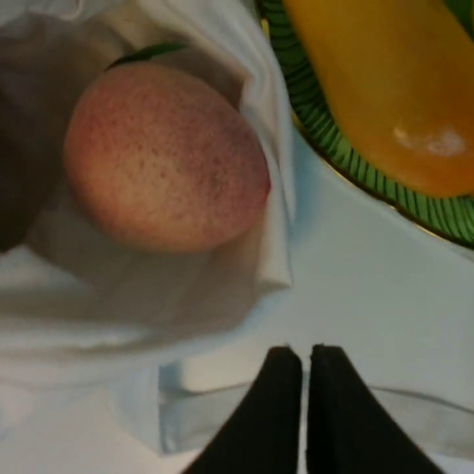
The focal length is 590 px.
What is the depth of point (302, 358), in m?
0.293
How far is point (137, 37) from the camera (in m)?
0.254
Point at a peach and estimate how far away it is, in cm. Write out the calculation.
Position in the image: (164, 158)
Endpoints: (130, 62), (195, 252)
Span in pixels = sqrt((195 - 130)^2 + (252 - 62)^2) = 201 px
Actual span ≈ 7.3 cm
Distance = focal length * actual span / span in pixels = 590 * 7.3 / 201 = 21.4 cm
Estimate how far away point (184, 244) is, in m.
0.221
